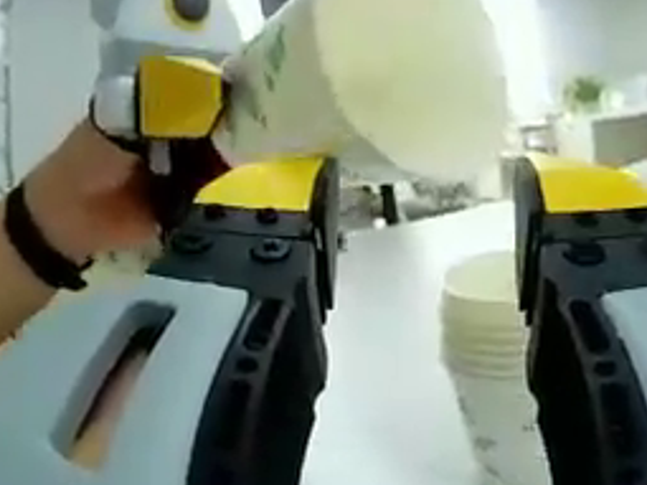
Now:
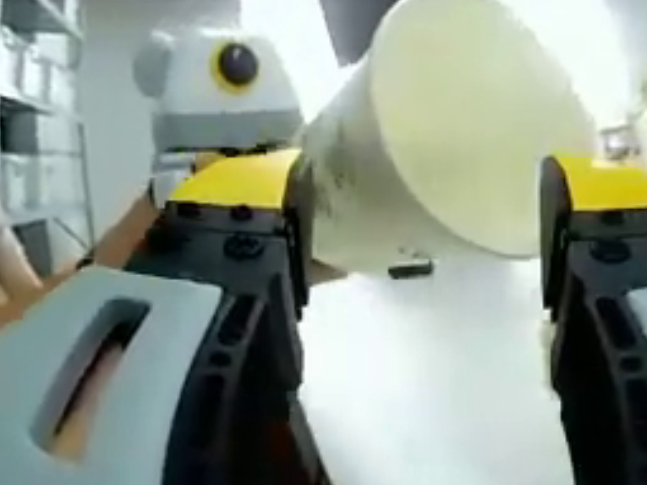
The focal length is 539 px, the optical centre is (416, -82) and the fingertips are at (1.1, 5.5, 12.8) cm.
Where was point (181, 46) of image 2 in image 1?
out of view
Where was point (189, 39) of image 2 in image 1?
out of view
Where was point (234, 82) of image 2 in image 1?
[186, 18]
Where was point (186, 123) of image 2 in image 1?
[137, 50]
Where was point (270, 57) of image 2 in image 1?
out of view
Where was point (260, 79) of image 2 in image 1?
[210, 18]
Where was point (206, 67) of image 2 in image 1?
[160, 1]
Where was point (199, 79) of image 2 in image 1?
[152, 12]
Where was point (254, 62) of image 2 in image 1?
[206, 1]
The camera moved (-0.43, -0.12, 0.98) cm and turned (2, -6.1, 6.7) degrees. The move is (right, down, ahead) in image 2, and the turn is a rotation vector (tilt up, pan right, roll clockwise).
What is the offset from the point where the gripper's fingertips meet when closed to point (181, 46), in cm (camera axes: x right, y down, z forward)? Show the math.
Same point in image 1: out of view, so can't triangulate
Depth ≈ 24.5 cm
Right of the camera ≈ -11.7 cm
Down from the camera ≈ 6.4 cm
From the fingertips = (right, down, depth) - fingertips = (-11.7, 6.4, 24.5) - (1.1, 5.5, 12.8) = (-12.8, 0.9, 11.7) cm
Would closing now pinch that exact spot? no
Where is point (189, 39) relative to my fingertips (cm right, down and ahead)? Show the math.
Same point in image 1: out of view, so can't triangulate
Depth ≈ 24.9 cm
Right of the camera ≈ -11.5 cm
Down from the camera ≈ 6.1 cm
From the fingertips = (right, down, depth) - fingertips = (-11.5, 6.1, 24.9) - (1.1, 5.5, 12.8) = (-12.6, 0.6, 12.1) cm
Would closing now pinch that exact spot? no
